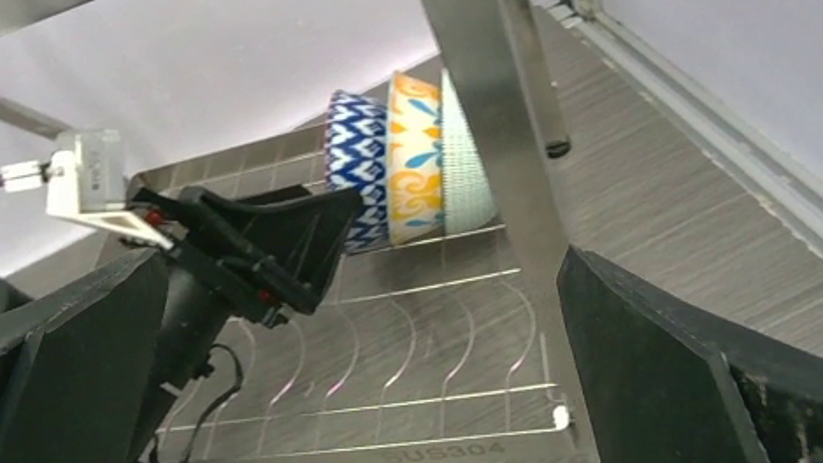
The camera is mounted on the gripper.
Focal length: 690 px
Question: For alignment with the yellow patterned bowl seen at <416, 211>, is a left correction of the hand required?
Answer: no

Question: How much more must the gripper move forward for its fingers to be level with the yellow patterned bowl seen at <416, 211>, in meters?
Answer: 0.183 m

